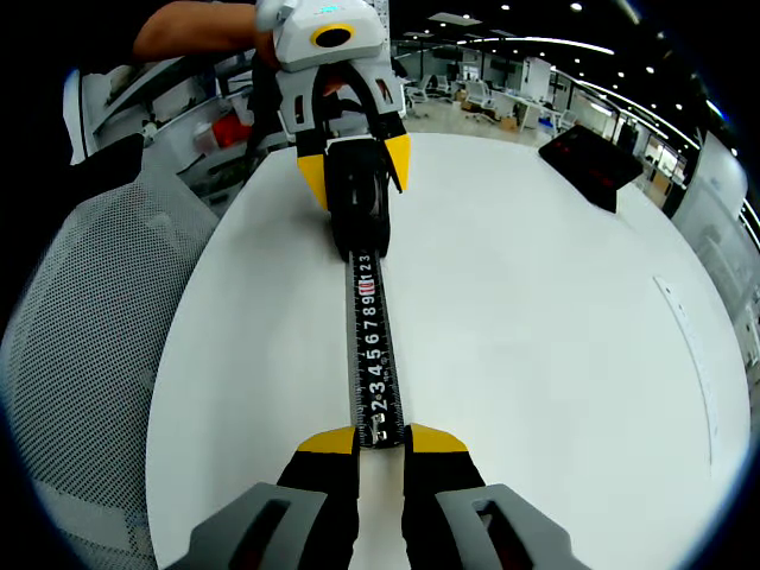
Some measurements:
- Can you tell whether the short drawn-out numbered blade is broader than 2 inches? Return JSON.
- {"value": false}
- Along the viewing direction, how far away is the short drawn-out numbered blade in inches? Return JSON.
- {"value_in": 5.2}
